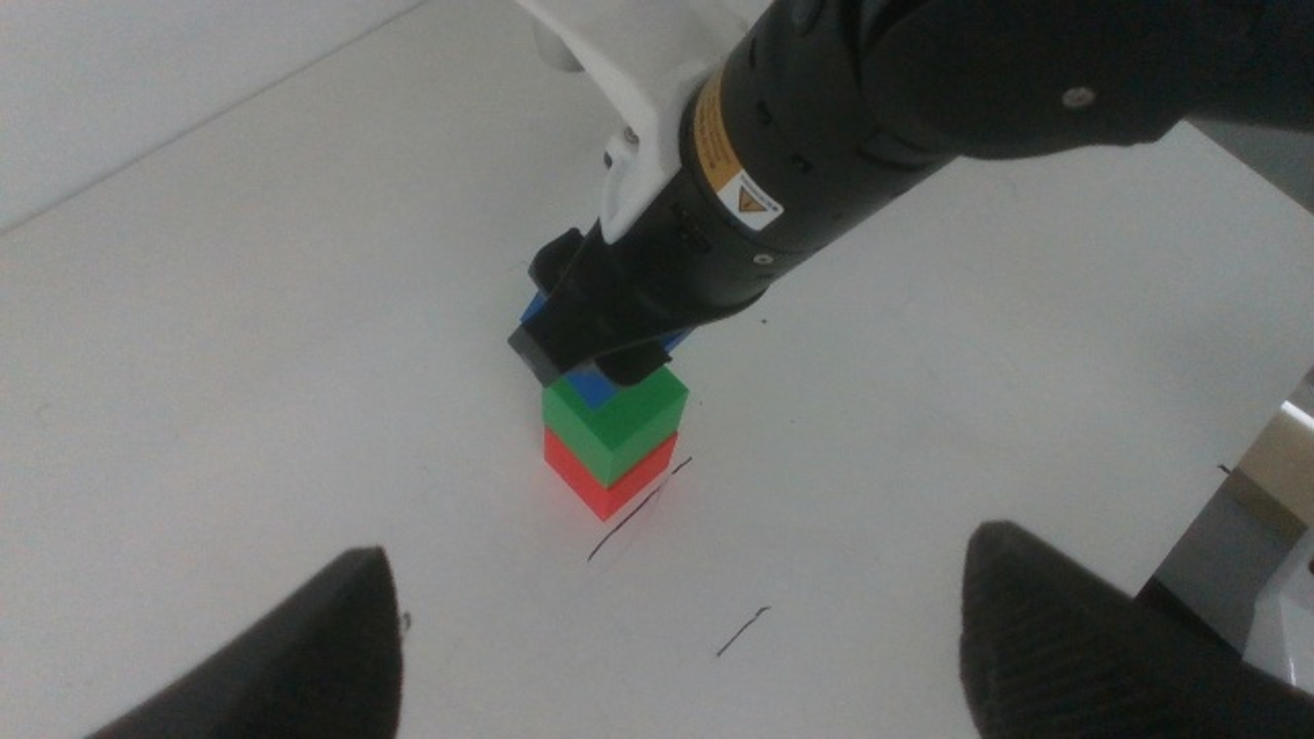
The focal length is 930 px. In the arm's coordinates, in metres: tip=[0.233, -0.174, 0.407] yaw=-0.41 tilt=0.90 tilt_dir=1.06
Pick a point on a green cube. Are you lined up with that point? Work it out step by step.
Green cube: at (612, 417)
Where the gripper would land if lowered vertically: below the image
Gap right in the image ≈ 0.005 m
Gap up in the image ≈ 0.156 m
Image right, in the arm's axes = (cos(yaw), sin(yaw)) = (cos(-0.41), sin(-0.41)) = (0.917, -0.399)
Image up, in the arm's axes = (-sin(yaw), cos(yaw)) = (0.399, 0.917)
Move = gap right × image right + gap up × image up = 0.005 × (0.917, -0.399) + 0.156 × (0.399, 0.917) = (0.067, 0.141) m
Target = tip + move = (0.233, -0.174) + (0.067, 0.141) = (0.300, -0.033) m
Distance to move = √(0.067² + 0.141²) = 0.156 m
Lined up (within 0.02 m)? 0.156 ≥ 0.02, so no
